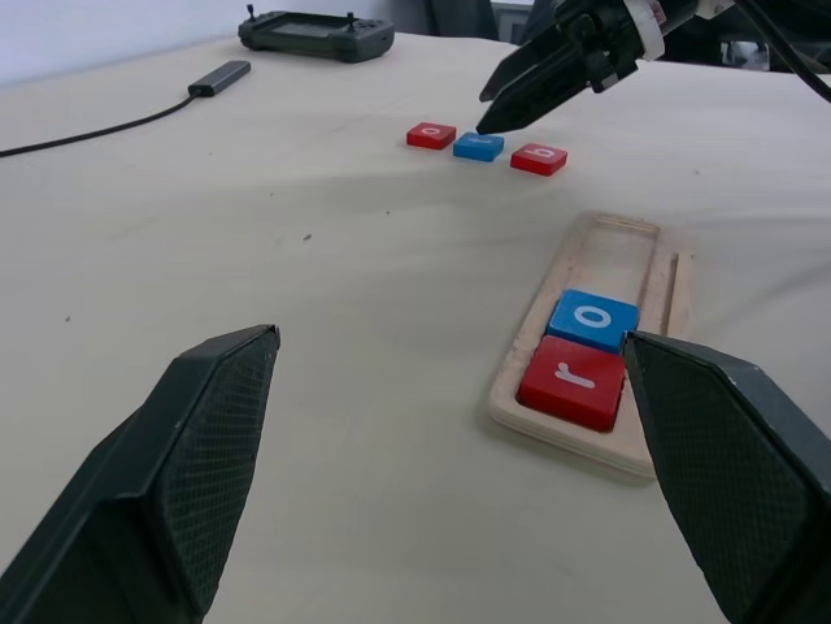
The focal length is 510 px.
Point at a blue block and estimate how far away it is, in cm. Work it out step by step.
Location: (474, 146)
Edge pixels: (455, 143), (500, 150)
Size in pixels = √((500 − 455)² + (150 − 143)²) = 46 px
Physical size ≈ 3.2 cm
Distance from the camera = focal length × physical size / size in pixels = 510 × 3.2 / 46 = 35.5 cm
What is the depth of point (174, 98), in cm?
49.5
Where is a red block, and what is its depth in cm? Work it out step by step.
Location: (573, 382)
Edge pixels: (527, 369), (618, 396)
Size in pixels = √((618 − 527)² + (396 − 369)²) = 95 px
Physical size ≈ 3.0 cm
Distance from the camera = focal length × physical size / size in pixels = 510 × 3.0 / 95 = 16.1 cm
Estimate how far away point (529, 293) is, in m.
0.234
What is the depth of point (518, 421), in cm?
16.6
